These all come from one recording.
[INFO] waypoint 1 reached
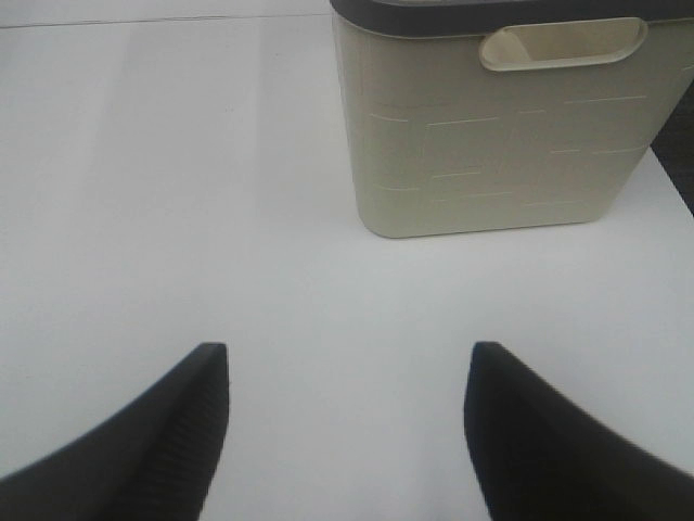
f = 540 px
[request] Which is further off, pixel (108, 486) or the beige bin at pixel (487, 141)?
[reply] the beige bin at pixel (487, 141)
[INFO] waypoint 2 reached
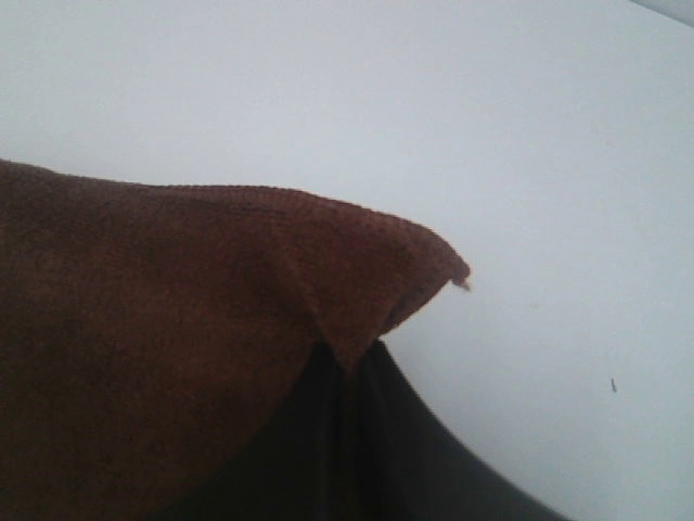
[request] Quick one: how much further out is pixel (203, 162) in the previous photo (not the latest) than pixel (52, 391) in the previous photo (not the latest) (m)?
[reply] 0.145 m
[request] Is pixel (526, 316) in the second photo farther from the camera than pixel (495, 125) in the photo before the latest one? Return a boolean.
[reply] false
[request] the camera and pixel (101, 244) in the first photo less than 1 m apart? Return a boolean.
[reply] true
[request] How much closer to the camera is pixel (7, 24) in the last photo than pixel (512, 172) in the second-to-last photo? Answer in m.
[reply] 0.114 m
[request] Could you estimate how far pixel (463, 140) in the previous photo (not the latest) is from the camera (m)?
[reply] 0.371 m
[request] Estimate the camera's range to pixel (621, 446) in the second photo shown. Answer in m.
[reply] 0.246 m
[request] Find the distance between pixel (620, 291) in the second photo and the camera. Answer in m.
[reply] 0.302 m
